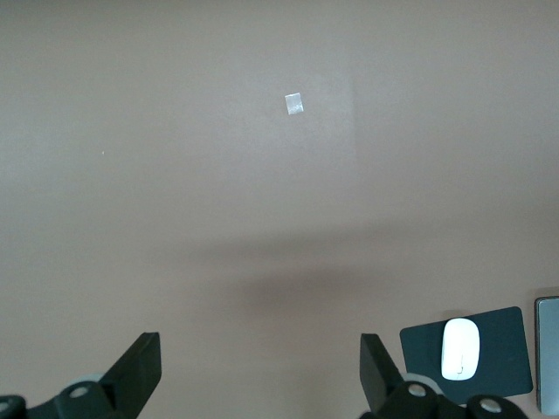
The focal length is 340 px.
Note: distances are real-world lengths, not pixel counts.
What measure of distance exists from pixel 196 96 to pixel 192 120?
0.04 metres

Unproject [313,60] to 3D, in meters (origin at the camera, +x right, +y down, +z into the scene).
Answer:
(0.048, -0.237, 0.522)

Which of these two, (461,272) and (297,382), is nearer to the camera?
(461,272)

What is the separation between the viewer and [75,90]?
54.7cm

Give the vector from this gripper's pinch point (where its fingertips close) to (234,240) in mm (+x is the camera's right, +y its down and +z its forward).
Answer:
(-70, -17, 405)

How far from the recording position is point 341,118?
1.749 ft

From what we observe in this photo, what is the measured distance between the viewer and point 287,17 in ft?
1.69

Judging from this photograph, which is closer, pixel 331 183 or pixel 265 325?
pixel 331 183

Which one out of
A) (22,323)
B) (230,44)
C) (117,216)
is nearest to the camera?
(230,44)

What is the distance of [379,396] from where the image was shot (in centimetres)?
11.8

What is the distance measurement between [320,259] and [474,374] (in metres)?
0.34

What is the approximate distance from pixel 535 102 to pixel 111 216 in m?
0.71

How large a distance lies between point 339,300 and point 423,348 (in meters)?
0.17

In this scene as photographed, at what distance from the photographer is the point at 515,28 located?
0.50 metres

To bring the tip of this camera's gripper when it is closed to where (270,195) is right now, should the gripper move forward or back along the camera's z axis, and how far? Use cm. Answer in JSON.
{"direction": "forward", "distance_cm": 39.2}

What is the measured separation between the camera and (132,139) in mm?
554

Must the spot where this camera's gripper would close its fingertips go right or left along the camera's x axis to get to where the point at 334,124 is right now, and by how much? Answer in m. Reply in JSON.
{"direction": "right", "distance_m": 0.094}

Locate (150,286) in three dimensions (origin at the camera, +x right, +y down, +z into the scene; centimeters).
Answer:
(-23.0, 12.8, 58.9)

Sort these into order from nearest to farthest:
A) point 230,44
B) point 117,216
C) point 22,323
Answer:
point 230,44, point 117,216, point 22,323

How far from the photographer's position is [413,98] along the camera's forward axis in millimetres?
523

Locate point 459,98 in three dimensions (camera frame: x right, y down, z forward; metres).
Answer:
(0.275, -0.178, 0.520)

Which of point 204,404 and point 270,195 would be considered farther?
point 204,404

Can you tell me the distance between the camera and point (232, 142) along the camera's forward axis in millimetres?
547

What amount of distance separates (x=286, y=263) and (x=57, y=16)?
538mm

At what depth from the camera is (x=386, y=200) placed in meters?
0.55

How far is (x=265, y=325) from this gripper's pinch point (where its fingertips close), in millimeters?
445

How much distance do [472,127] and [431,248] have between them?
0.20 m
